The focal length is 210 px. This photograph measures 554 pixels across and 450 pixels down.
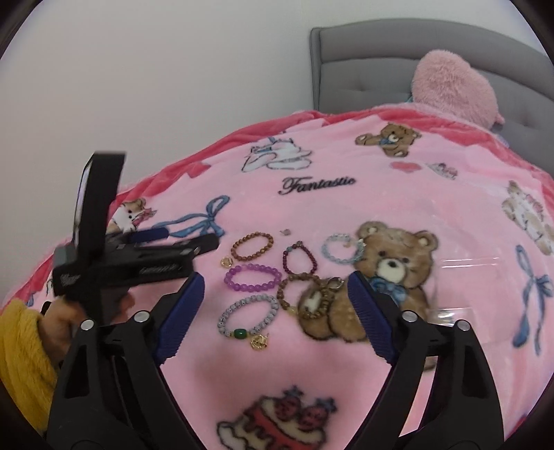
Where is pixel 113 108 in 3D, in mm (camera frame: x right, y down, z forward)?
(-662, -451, 589)

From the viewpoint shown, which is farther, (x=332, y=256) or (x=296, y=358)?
(x=332, y=256)

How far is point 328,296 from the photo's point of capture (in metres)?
0.239

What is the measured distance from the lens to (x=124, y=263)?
0.120 m

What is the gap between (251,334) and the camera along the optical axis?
0.213 m

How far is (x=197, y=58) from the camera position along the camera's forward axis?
71.4 cm

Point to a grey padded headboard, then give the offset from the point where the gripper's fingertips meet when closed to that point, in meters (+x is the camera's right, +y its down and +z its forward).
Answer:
(363, 62), offset (0.469, -0.881, 0.718)

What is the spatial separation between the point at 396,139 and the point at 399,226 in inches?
16.29

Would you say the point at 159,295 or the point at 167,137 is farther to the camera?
the point at 167,137

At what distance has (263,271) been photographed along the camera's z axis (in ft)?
0.972

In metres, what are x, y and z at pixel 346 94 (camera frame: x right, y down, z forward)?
(0.389, -0.683, 0.985)

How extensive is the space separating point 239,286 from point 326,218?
0.189 m

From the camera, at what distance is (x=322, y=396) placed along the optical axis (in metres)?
0.145

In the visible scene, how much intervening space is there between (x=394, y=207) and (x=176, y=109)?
2.952 ft

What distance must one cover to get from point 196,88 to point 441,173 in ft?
3.207

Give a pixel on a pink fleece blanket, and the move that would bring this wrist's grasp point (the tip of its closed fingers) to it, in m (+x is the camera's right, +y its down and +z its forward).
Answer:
(242, 363), offset (-0.036, 0.117, 0.056)

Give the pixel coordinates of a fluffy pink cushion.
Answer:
[450, 87]

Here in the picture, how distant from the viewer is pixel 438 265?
22.8 cm

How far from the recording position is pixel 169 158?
83.7 cm

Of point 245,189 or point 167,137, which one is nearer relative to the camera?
point 245,189

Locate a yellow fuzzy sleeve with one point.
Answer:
(20, 349)
